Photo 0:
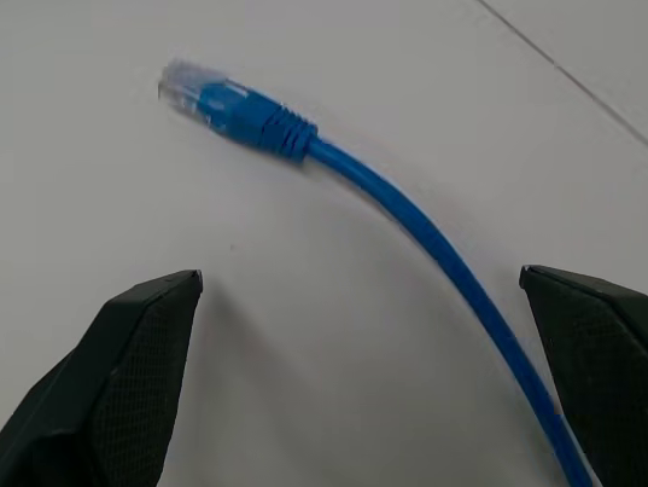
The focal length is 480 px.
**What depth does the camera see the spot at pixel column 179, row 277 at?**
about 0.094m

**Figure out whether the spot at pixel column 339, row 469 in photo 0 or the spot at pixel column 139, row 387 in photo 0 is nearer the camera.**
the spot at pixel column 139, row 387 in photo 0

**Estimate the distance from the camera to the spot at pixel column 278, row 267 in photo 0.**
about 0.122m

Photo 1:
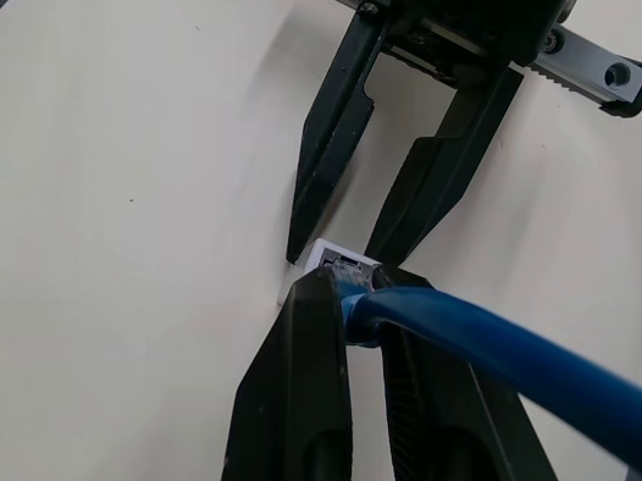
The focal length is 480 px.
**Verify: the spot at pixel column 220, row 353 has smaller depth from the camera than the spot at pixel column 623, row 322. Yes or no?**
yes

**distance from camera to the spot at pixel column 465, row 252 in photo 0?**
about 0.126m

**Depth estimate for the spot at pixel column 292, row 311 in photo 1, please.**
about 0.075m

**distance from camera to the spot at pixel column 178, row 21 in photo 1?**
about 0.164m

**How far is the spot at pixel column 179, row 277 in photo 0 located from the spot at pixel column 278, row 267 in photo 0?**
about 0.033m

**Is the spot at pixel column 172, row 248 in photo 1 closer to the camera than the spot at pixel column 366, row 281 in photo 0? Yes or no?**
no

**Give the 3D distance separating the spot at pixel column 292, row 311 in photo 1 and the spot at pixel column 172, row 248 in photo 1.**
about 0.088m

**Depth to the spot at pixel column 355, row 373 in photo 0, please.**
about 0.114m

